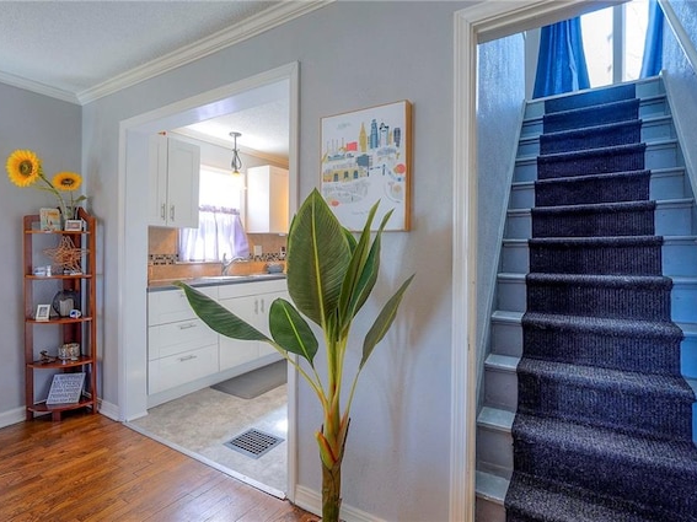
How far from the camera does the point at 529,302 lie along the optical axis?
202cm

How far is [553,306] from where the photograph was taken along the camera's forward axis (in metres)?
1.95

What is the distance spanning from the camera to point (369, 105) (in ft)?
5.41

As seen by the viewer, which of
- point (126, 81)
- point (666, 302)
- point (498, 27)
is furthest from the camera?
point (126, 81)

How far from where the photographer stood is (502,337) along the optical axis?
75.0 inches

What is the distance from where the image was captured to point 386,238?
1609 millimetres

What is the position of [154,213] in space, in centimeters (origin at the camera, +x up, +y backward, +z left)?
(41, -322, 167)

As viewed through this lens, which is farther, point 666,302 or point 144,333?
point 144,333

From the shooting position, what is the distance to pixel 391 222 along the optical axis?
5.11 feet

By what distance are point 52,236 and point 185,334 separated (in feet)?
4.16

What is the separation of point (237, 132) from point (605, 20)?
13.3 ft

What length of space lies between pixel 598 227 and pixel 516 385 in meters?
1.08

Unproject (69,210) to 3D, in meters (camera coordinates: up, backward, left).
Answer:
(0.39, -2.92, 2.17)

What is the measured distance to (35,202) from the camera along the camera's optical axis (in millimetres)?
2876

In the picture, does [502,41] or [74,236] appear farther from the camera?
[74,236]

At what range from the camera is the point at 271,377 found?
3.74m

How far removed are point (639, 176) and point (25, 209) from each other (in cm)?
417

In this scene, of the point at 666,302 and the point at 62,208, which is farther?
the point at 62,208

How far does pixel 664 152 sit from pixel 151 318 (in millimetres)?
3714

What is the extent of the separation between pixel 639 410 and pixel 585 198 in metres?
1.31

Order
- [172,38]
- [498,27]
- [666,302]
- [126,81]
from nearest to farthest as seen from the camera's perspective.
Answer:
[498,27]
[666,302]
[172,38]
[126,81]

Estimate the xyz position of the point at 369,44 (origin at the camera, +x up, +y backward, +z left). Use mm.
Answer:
(972, -1653, -96)

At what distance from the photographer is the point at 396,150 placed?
1554 mm
